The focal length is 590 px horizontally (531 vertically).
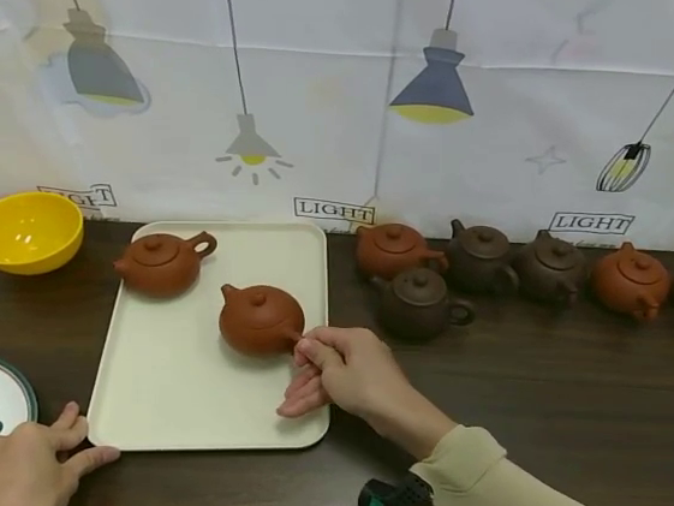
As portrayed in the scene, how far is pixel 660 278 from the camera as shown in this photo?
1.945 feet

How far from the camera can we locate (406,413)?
43.6cm

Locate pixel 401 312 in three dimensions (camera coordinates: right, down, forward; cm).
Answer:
(6.4, 6.6, 58.0)

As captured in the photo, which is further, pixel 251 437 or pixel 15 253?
pixel 15 253

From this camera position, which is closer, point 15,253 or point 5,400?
point 5,400

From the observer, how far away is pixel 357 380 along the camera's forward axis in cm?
45.5

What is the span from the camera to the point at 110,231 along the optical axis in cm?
73.7

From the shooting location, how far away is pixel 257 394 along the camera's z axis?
0.554 meters

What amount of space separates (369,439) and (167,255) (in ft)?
0.951

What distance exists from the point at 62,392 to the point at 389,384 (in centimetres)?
32.8

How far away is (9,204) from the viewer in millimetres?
681

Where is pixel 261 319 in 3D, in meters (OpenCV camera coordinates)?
(-0.068, 0.068, 0.539)

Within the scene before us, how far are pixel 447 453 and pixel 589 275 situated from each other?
0.322 meters

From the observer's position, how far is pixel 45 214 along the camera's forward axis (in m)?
0.686

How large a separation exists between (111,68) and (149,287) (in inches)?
8.95

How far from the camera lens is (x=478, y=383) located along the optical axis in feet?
1.873

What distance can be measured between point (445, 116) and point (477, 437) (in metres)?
0.320

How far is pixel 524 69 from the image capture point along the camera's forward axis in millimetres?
514

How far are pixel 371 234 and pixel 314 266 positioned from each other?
0.079 metres

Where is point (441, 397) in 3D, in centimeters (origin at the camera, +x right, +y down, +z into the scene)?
(10.2, 15.6, 55.9)
